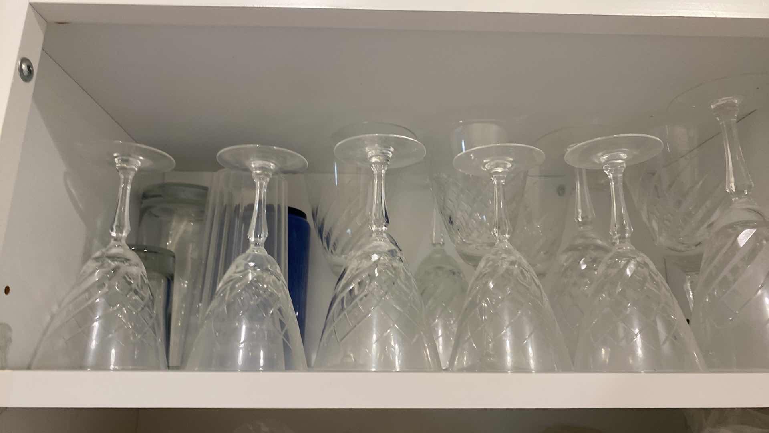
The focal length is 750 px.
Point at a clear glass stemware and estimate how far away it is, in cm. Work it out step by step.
Position in the image: (630, 282)
Edge pixels: (609, 136), (641, 370)
Size in the image = √((641 − 609)² + (370 − 136)²) = 236 px
Physical size ≈ 15.0 cm
Depth = focal length × physical size / size in the image = 750 × 15.0 / 236 = 47.7 cm
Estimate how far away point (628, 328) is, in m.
0.47
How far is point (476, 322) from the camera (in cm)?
47.5
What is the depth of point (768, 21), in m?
0.46
